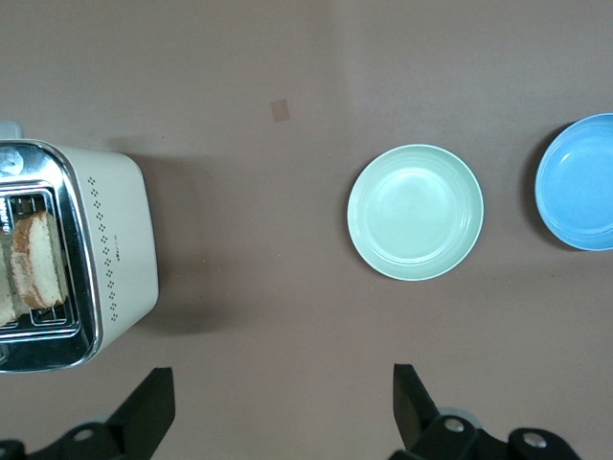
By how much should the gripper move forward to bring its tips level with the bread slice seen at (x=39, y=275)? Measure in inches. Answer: 8.3 in
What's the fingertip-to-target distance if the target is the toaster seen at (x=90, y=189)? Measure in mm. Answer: 349 mm
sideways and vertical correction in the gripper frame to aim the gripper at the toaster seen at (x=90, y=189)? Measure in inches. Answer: left: 9.0 in; up: 3.5 in
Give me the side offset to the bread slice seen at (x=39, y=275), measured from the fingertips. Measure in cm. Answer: left: 26.5 cm
